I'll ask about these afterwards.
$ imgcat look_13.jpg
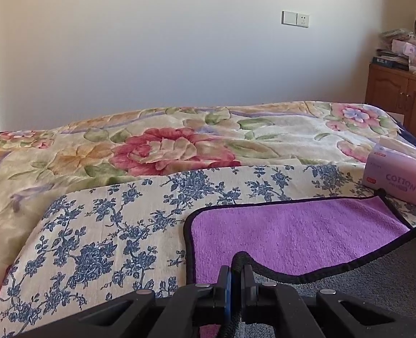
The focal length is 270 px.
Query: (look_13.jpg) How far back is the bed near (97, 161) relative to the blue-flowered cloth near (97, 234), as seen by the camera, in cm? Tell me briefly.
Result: Roughly 24.6 cm farther from the camera.
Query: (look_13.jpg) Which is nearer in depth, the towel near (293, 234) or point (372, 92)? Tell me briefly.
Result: Looks like the towel near (293, 234).
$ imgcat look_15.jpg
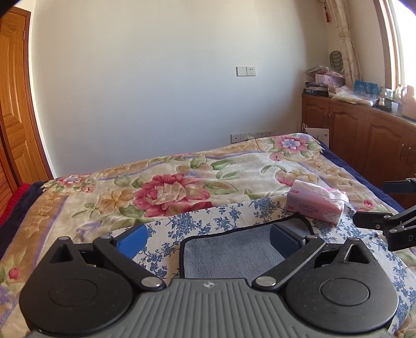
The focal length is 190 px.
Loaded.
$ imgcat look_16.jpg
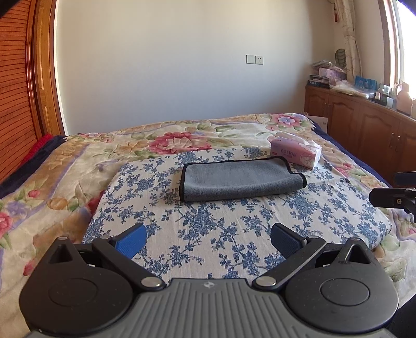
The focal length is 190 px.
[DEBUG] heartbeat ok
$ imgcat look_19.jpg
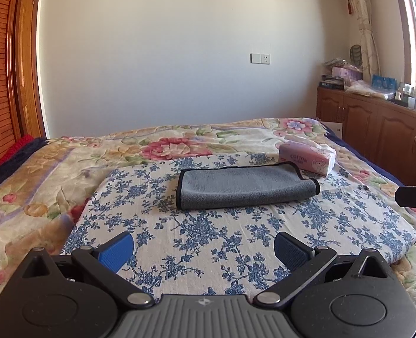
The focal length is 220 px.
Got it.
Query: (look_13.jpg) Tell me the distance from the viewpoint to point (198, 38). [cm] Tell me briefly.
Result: 138.6 cm or so.
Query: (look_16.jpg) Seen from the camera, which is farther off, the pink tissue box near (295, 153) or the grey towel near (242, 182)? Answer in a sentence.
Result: The farther one is the pink tissue box.
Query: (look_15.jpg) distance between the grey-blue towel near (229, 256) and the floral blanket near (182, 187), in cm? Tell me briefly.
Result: Best guess: 37.1 cm.
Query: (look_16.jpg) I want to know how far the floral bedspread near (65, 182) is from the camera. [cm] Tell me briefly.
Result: 51.1 cm.
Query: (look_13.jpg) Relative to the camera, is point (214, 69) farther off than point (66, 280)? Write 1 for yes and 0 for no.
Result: 1
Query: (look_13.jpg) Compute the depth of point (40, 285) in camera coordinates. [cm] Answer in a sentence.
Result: It's roughly 21.7 cm from the lens.
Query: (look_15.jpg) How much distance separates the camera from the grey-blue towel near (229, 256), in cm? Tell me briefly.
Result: 36.8 cm.
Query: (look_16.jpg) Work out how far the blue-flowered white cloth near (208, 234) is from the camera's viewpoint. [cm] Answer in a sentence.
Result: It's 33.2 cm away.
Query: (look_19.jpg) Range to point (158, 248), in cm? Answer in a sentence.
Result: The camera is 31.1 cm from point (158, 248).
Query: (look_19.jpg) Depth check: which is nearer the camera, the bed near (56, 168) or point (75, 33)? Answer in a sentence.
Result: The bed near (56, 168) sits closer.
